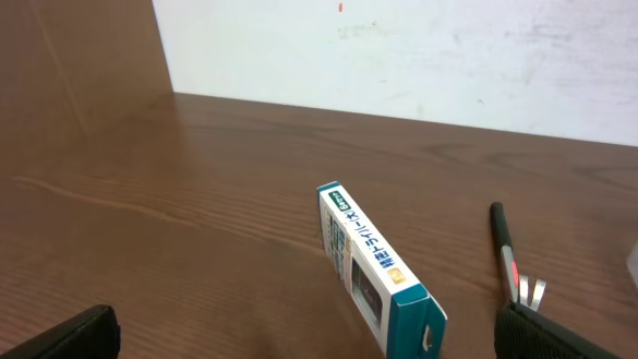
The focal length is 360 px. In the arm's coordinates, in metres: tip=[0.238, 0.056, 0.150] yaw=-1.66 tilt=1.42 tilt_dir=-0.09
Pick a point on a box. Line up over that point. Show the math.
Box: pixel (402, 312)
Going straight down, the gripper lands: below the image
Offset right in the image ≈ 0.050 m
Offset up in the image ≈ 0.073 m
Image right, in the arm's axes = (cos(yaw), sin(yaw)) = (cos(-1.66), sin(-1.66)) = (-0.089, -0.996)
Image up, in the arm's axes = (-sin(yaw), cos(yaw)) = (0.996, -0.089)
Move = offset right × image right + offset up × image up = 0.050 × (-0.089, -0.996) + 0.073 × (0.996, -0.089) = (0.068, -0.056) m
Target = tip + move = (0.238, 0.056) + (0.068, -0.056) = (0.306, 0.000) m
Distance to move = √(0.068² + (-0.056)²) = 0.088 m
Lined up already (within 0.02 m)? 0.088 ≥ 0.02, so no
